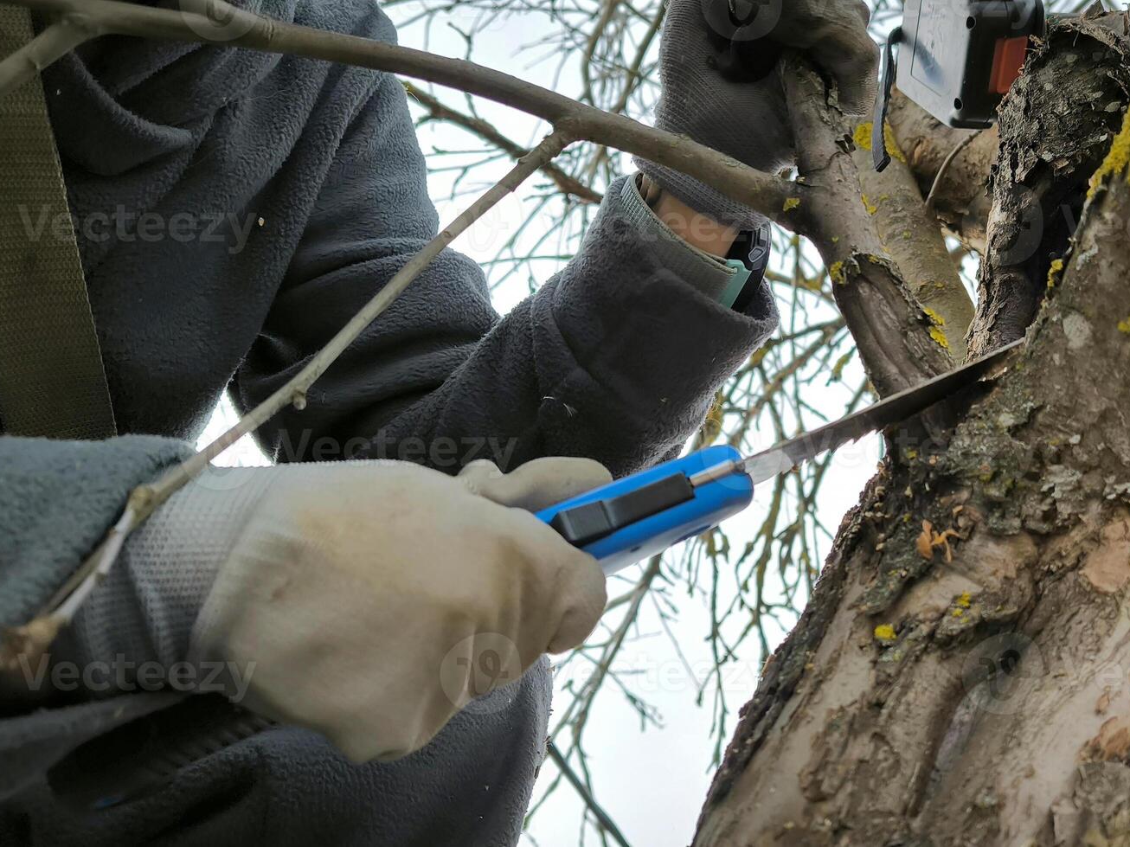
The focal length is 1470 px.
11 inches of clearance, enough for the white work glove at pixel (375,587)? Yes.
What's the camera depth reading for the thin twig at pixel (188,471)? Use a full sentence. The camera sees the thin twig at pixel (188,471) at a depth of 19.6 inches.
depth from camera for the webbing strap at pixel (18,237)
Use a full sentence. From the look of it, the webbing strap at pixel (18,237) is 29.3 inches from the camera.
